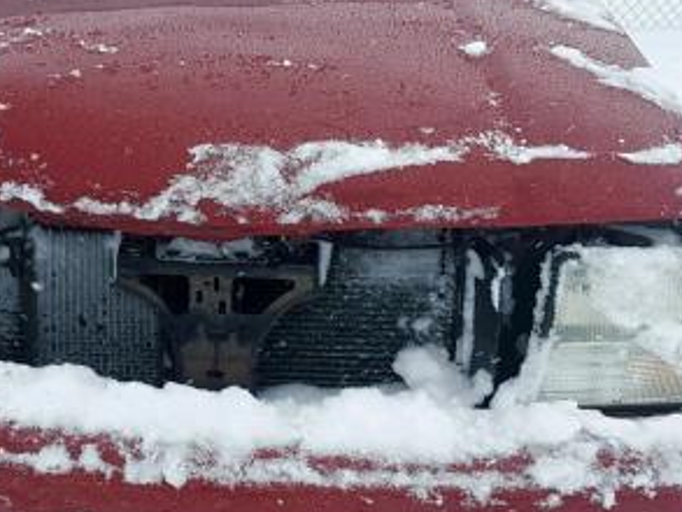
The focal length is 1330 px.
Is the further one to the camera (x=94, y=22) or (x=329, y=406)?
(x=94, y=22)

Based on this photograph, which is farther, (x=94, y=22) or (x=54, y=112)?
(x=94, y=22)

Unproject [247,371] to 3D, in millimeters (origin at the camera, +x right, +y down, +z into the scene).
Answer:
(-131, 162, 1866)

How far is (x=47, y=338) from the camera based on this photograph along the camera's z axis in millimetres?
1889

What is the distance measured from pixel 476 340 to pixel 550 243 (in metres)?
0.17

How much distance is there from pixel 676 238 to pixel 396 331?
0.41 m

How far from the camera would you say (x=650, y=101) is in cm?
204

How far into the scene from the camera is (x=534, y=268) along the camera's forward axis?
1.90 meters

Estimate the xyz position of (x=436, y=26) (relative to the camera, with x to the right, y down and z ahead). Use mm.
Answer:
(160, -387, 2276)

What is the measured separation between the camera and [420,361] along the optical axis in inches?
75.5

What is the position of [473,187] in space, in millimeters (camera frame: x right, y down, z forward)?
(172, -89, 1755)

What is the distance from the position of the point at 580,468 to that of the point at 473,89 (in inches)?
22.7

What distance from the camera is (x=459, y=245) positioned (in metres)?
1.93

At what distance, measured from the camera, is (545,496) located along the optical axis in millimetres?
1721

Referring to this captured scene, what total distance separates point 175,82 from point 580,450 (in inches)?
29.5

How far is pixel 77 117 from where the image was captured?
178cm

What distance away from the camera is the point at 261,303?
6.23 feet

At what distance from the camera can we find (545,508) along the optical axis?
1721 mm

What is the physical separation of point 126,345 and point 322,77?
478mm

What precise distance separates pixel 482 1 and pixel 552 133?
2.40ft
